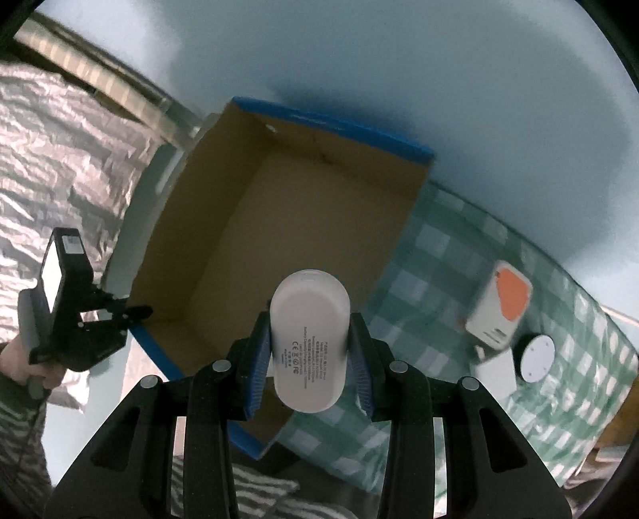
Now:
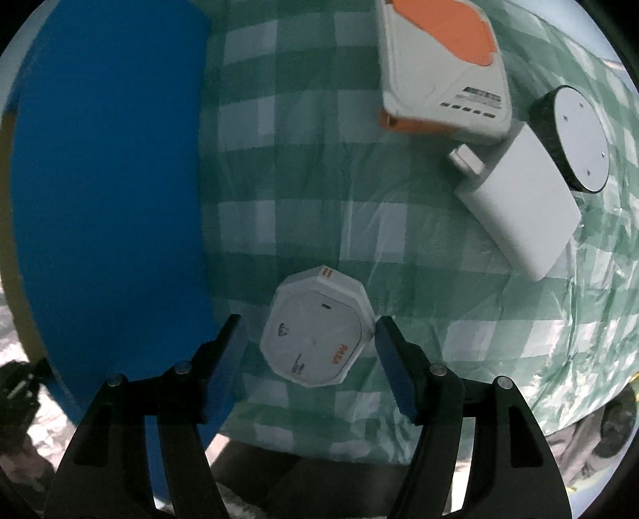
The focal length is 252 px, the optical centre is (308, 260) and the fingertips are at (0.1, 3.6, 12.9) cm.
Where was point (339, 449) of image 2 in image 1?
[338, 464]
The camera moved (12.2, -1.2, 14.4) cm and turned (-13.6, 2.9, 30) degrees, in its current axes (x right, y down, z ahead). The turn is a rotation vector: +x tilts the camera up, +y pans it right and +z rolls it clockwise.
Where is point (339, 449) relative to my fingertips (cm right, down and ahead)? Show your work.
In image 1: (338, 464)
Lens distortion: too large to triangulate
Depth by eye ≈ 18.9 cm
Right of the camera ≈ 3.0 cm
Down from the camera ≈ 18.1 cm
Offset = (right, down, depth) - fingertips = (3.0, 18.1, 18.9) - (0.1, 3.6, 12.9) = (2.9, 14.5, 6.0) cm
Between the fingers? no
